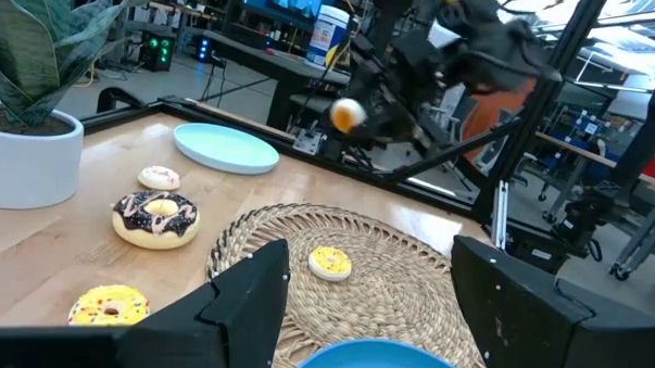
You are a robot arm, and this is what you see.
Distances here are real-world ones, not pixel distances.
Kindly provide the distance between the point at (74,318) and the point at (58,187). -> Roughly 7.0 inches in a straight line.
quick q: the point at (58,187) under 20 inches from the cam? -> Yep
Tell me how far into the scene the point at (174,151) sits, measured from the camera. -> That's 22.9 inches.
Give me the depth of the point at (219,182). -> Depth: 21.0 inches.
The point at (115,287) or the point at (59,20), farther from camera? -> Looks like the point at (59,20).
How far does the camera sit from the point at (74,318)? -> 9.5 inches.
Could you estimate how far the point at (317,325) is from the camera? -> 12.9 inches or so.
